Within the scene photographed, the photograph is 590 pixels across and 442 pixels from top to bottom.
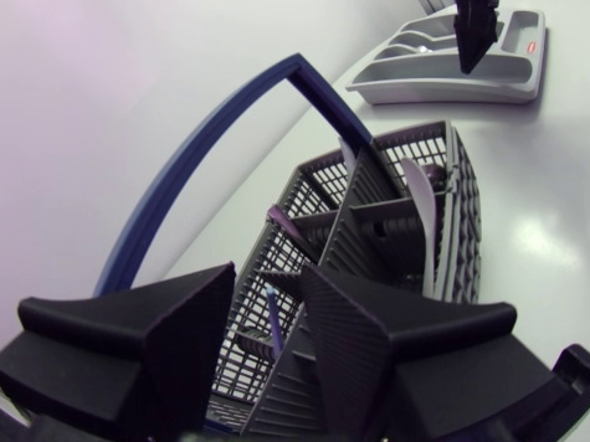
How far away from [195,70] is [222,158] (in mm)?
231

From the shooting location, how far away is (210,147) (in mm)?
114

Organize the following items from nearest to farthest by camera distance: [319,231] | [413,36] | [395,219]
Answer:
1. [395,219]
2. [319,231]
3. [413,36]

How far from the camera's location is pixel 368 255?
0.20m

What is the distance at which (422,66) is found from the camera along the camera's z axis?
0.40 meters

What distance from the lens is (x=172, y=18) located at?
499 millimetres

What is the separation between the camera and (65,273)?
52.3cm

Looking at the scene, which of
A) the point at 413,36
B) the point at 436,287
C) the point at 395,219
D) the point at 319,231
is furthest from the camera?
the point at 413,36

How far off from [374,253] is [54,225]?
68.4cm

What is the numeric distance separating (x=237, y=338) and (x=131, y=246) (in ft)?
0.43

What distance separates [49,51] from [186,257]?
2.018ft

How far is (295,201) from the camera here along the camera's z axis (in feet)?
0.83

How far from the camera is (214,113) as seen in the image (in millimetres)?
116

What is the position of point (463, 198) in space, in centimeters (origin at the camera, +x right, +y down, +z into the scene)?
(10.1, -1.2, 14.6)

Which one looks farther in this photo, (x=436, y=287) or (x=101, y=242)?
(x=101, y=242)

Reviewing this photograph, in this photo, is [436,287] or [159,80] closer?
[436,287]

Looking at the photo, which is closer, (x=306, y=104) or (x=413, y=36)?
(x=413, y=36)

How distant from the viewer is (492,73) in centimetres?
29.7

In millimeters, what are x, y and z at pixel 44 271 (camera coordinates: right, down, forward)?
(-619, 144, 489)

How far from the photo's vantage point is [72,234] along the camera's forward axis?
517 mm

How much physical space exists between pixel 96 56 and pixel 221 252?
0.54 metres

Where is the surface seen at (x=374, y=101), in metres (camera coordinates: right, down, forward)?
(0.152, -0.219, 0.477)

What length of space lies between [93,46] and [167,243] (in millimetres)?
523
